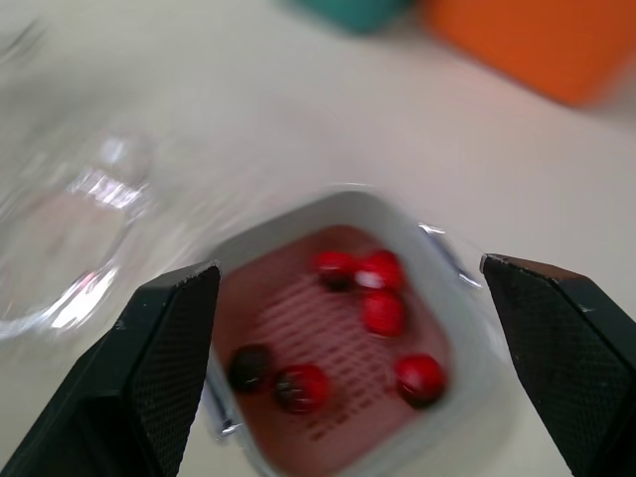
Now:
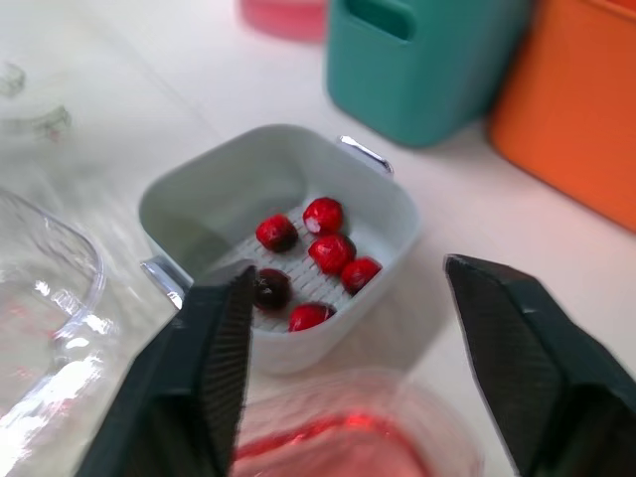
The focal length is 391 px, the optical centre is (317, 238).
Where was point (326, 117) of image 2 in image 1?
[279, 14]
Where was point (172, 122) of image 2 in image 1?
[141, 33]
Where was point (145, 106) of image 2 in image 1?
[110, 20]
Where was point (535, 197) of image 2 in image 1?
[461, 67]
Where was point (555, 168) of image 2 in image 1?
[475, 40]
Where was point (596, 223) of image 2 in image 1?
[508, 83]
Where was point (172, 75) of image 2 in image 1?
out of view
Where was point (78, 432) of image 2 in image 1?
[151, 271]
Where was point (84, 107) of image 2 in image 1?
[51, 26]
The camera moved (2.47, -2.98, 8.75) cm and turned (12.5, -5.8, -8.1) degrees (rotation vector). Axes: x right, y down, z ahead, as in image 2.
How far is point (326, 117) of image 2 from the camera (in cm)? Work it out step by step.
In image 1: (279, 14)
Lens distortion: small
Corrected for the turn = (279, 14) rotated by (-12.5, 5.8, 8.1) degrees = (344, 116)
Shift in x = 344 - 326 = 18 px
Pixels from centre = 344 - 317 = 27 px
Depth = (focal length * move right - pixels from centre * move ahead) / shift = (391 * 2.47 - 27 * 8.75) / 18 = (965.77 - 236.25) / 18 = 729.52 / 18 = 40.5 cm
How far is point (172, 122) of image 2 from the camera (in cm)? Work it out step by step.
In image 1: (141, 33)
Lens distortion: small
Corrected for the turn = (141, 33) rotated by (-12.5, 5.8, 8.1) degrees = (220, 120)
Shift in x = 220 - 172 = 48 px
Pixels from centre = 220 - 317 = -97 px
Depth = (focal length * move right - pixels from centre * move ahead) / shift = (391 * 2.47 - (-97) * 8.75) / 48 = (965.77 - (-848.75)) / 48 = 1814.52 / 48 = 37.8 cm
